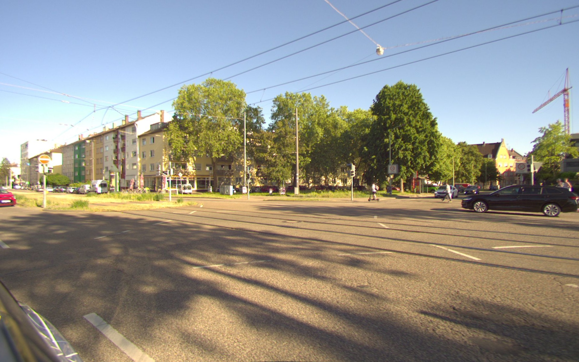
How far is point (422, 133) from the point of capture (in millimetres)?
42194

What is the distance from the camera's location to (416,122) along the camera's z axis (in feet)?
143

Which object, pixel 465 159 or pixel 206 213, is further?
pixel 465 159

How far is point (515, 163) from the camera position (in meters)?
29.1

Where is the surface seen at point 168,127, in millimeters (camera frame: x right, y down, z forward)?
(-24637, -10693, 63368)

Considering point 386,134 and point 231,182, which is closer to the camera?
point 386,134

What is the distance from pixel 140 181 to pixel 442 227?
69609 millimetres

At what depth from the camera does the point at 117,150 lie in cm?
7623

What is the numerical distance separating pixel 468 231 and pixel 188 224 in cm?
921

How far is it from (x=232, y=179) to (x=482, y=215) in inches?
2289

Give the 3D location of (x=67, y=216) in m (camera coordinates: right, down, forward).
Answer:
(-10.62, 1.74, 14.71)

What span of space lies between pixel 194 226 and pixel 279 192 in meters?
34.7

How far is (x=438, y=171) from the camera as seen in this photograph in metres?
46.9

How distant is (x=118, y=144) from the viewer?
250 feet

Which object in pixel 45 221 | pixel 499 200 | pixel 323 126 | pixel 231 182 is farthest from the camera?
pixel 231 182

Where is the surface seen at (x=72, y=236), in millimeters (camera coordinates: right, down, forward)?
(-6100, 1578, 8638)

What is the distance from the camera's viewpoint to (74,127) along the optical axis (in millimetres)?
20869

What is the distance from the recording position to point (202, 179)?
214ft

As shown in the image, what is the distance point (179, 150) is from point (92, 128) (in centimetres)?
3590

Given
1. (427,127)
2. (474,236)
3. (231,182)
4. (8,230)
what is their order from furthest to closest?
(231,182)
(427,127)
(8,230)
(474,236)

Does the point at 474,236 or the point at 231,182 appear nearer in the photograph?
the point at 474,236

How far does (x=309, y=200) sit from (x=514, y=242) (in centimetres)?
2241

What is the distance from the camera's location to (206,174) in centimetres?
6555
